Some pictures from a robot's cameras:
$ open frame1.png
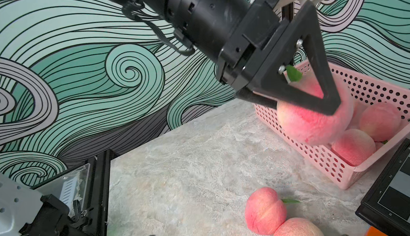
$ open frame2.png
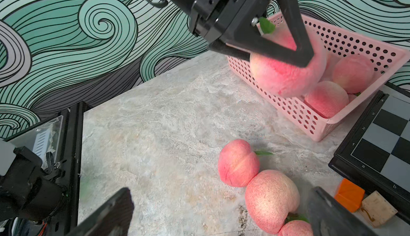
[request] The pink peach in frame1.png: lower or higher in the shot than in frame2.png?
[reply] lower
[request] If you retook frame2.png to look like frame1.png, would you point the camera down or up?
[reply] up
